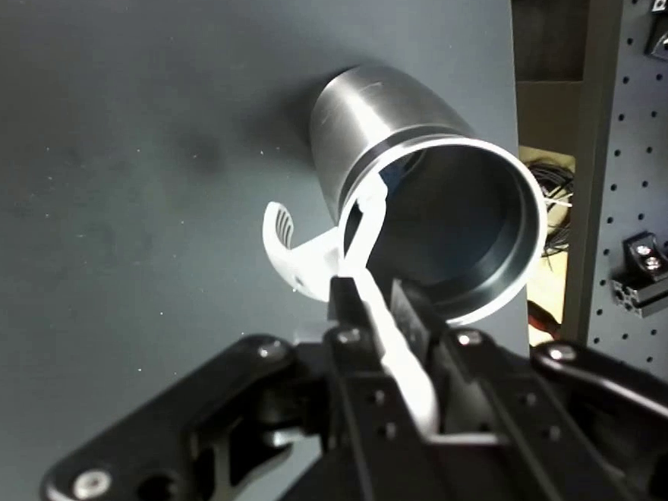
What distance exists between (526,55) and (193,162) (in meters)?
0.75

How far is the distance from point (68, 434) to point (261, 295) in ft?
0.69

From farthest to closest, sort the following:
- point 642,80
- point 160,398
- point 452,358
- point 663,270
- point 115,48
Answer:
point 663,270, point 642,80, point 115,48, point 452,358, point 160,398

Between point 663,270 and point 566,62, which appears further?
point 566,62

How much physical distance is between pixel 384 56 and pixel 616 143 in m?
0.22

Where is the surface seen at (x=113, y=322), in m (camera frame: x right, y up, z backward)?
(-0.184, -0.060, -0.449)

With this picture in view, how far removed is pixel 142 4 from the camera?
15.15 inches

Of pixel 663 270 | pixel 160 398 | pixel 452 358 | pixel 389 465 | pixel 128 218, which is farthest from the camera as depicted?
pixel 663 270

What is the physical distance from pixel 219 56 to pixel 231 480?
1.180 feet

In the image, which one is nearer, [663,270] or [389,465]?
[389,465]

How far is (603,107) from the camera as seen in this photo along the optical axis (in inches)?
19.51

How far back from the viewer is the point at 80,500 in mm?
75

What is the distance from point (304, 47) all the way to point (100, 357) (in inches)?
11.90

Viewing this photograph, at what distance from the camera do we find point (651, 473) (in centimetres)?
10.9

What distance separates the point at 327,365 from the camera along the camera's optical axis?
11.9cm

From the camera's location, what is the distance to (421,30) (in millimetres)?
435

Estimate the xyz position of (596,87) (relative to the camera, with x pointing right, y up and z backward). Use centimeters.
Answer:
(22.1, 13.9, -50.0)

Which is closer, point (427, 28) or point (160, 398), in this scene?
point (160, 398)

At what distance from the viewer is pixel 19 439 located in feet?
1.51

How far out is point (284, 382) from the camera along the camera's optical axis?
0.12 metres

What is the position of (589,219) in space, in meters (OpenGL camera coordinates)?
(0.228, 0.028, -0.528)

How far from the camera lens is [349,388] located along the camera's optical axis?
0.10 meters

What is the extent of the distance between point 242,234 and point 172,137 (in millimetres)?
95
